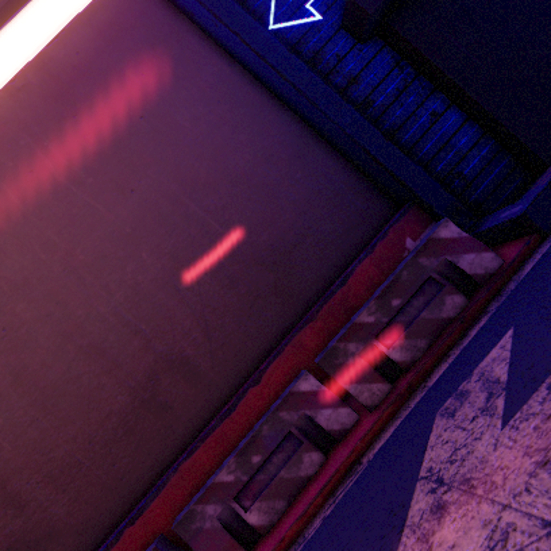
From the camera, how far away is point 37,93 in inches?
295

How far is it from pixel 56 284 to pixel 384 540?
6.03m

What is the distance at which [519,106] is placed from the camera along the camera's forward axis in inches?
265

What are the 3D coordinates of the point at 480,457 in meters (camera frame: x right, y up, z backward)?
(1.50, -1.34, -3.08)

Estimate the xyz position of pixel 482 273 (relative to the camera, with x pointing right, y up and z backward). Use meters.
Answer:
(2.54, 0.01, -5.31)

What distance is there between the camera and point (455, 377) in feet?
14.3

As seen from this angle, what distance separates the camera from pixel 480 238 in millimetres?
6301

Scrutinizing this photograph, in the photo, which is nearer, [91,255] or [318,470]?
[318,470]

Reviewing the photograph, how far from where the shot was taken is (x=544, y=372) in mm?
3234

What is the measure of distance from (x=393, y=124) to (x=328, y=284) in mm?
2742

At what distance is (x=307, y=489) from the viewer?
16.3ft

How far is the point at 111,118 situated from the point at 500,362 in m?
6.96

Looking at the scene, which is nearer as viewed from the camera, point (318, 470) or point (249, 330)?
point (318, 470)

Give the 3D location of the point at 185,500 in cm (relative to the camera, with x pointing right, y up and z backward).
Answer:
(-128, -321, -595)

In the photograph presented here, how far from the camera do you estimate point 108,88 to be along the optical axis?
7586 millimetres

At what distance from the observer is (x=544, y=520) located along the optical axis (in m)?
2.23

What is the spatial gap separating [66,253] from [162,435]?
332 cm

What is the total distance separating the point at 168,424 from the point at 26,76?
20.5ft

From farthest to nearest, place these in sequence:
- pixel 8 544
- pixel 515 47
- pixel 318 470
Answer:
pixel 515 47 > pixel 8 544 > pixel 318 470

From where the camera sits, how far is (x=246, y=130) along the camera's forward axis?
7593 mm

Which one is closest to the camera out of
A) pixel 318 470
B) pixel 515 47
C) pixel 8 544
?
pixel 318 470

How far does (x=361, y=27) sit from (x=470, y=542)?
6925 mm

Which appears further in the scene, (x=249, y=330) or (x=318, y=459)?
(x=249, y=330)
